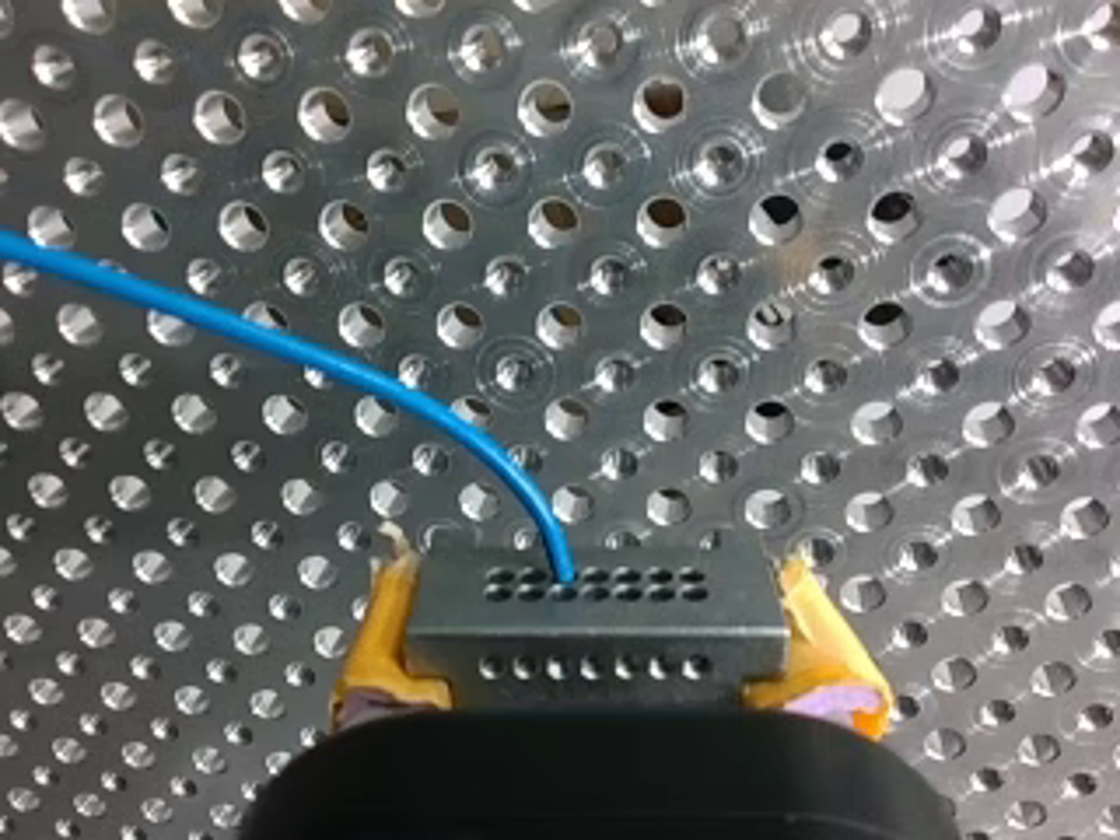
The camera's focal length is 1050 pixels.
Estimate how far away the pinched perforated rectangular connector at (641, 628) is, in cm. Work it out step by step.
Actual size ≈ 4.3 cm
Opposite edges: (411, 628), (785, 628)
Size in the image = 785 - 411 = 374 px
Distance = focal length × actual size / size in the image = 1050 × 4.3 / 374 = 12.1 cm
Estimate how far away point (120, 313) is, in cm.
21.6
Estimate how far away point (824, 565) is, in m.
0.221
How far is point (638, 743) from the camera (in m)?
0.086
